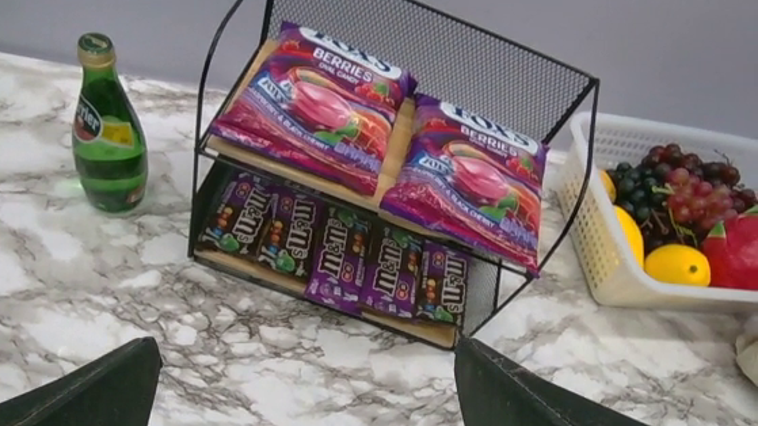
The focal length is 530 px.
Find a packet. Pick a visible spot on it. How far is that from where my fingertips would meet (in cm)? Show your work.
Where the fingertips would meet: pixel (304, 351), depth ≈ 14.9 cm
Packet: pixel (316, 109), depth ≈ 43.0 cm
Forward = object depth - fingertip depth = 43.0 - 14.9 = 28.1 cm
Right of the fingertips ≈ -0.3 cm
Down from the fingertips ≈ -16.1 cm
Total distance = √(forward² + right² + down²) = √(28.1² + (-0.3)² + (-16.1)²) = 32.4 cm
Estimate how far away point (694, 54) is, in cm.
65.1
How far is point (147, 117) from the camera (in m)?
0.63
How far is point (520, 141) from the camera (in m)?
0.47
